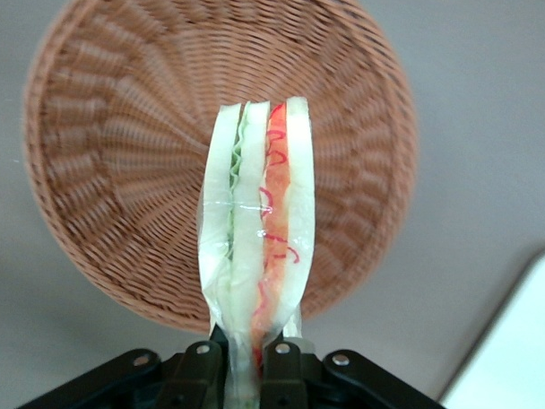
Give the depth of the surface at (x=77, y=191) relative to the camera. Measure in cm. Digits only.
28.9
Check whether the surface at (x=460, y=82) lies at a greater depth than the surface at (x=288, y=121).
Yes
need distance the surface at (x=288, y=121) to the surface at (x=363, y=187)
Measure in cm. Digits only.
15.1
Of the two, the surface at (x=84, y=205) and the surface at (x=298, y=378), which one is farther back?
surface at (x=84, y=205)
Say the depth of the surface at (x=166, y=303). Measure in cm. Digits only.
30.1
